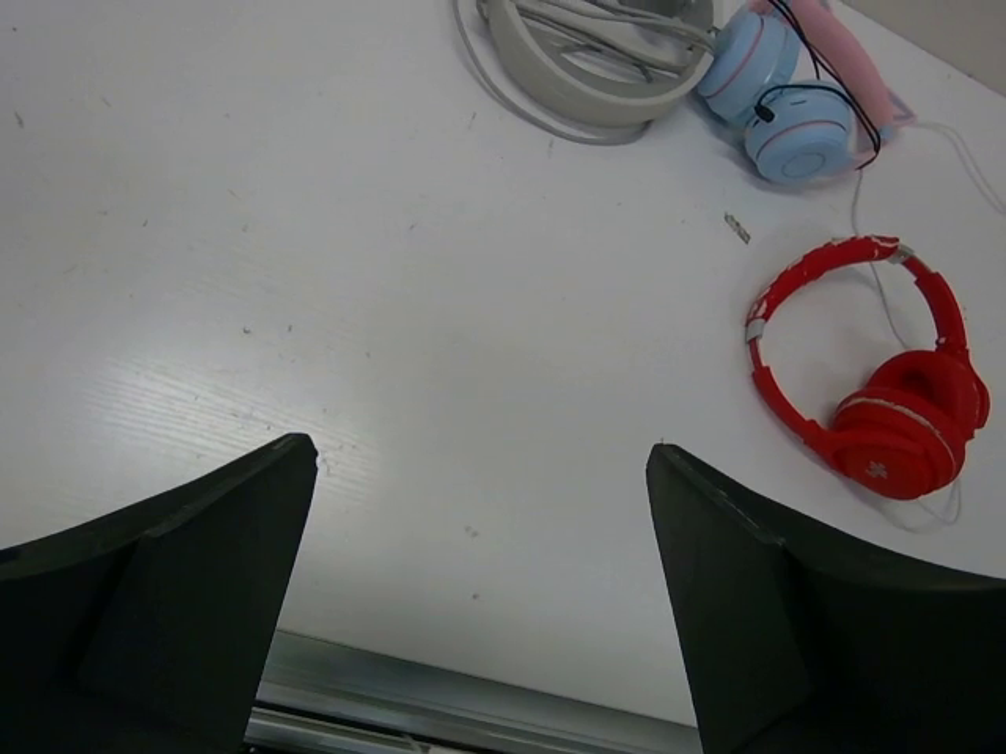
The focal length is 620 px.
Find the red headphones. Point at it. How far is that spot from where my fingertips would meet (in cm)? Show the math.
Where the fingertips would meet: at (477, 451), depth ≈ 14.9 cm
Red headphones: at (899, 432), depth ≈ 43.9 cm
Ahead = object depth - fingertip depth = 43.9 - 14.9 = 29.0 cm
Right of the fingertips ≈ 29.1 cm
Down from the fingertips ≈ 1.9 cm
Distance = √(ahead² + right² + down²) = √(29.0² + 29.1² + 1.9²) = 41.1 cm
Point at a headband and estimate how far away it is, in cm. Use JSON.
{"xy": [837, 255], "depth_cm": 48.6}
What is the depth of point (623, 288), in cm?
47.2
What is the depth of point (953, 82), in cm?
65.1
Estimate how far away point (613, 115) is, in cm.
46.9
